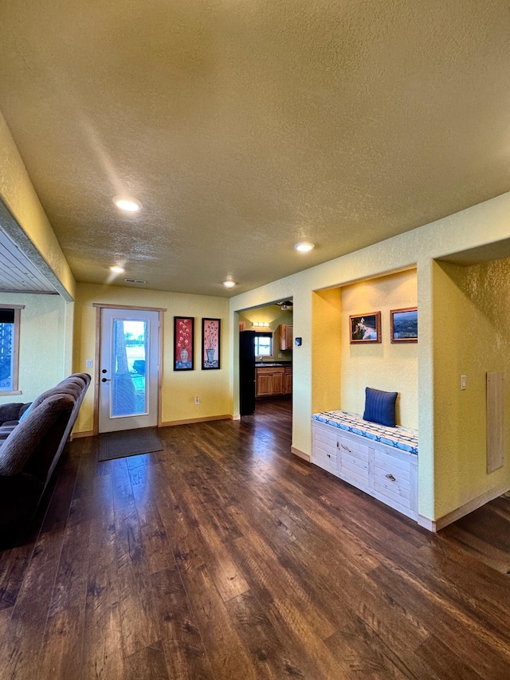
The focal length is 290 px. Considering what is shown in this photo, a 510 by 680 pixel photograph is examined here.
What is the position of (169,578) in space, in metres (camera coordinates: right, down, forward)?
(-0.53, 1.48, 1.77)

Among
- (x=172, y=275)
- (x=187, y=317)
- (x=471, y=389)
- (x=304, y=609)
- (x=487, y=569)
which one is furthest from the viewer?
(x=187, y=317)

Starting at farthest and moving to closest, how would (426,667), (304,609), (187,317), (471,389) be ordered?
1. (187,317)
2. (471,389)
3. (304,609)
4. (426,667)

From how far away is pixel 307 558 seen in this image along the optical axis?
6.37ft

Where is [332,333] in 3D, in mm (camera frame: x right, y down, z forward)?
(1024, -84, 3764)

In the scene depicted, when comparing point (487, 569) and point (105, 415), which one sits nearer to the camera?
point (487, 569)

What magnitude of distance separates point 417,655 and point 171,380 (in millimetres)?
4611

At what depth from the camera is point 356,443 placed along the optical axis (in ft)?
9.72

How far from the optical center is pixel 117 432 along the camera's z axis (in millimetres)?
4773

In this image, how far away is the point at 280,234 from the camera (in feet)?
8.47

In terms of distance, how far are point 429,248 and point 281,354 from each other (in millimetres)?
6507

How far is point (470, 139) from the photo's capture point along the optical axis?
4.59 feet

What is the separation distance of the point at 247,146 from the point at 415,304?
7.82 feet

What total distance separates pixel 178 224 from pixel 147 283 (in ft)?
8.03

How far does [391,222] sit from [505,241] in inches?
30.0

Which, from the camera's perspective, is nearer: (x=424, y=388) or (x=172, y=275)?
(x=424, y=388)

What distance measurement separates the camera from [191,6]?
853 millimetres

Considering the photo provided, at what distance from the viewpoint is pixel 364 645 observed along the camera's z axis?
4.50ft

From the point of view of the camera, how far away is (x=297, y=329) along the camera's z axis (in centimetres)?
383

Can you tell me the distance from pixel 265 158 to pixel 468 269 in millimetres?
2139

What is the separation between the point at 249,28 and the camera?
0.91 metres

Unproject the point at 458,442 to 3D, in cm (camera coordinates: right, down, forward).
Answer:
(173, 87, 243)

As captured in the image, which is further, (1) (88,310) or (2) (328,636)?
(1) (88,310)
